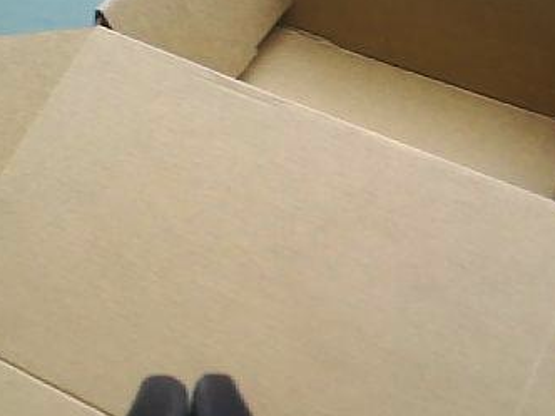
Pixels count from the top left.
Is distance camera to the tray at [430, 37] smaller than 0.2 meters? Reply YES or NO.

NO.

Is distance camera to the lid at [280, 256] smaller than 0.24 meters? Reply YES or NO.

NO.

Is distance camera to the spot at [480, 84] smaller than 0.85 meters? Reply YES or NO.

YES.

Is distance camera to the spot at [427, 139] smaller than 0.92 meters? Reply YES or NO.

YES.

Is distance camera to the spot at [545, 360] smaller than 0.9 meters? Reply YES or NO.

YES.

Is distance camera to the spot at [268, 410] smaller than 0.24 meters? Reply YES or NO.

NO.

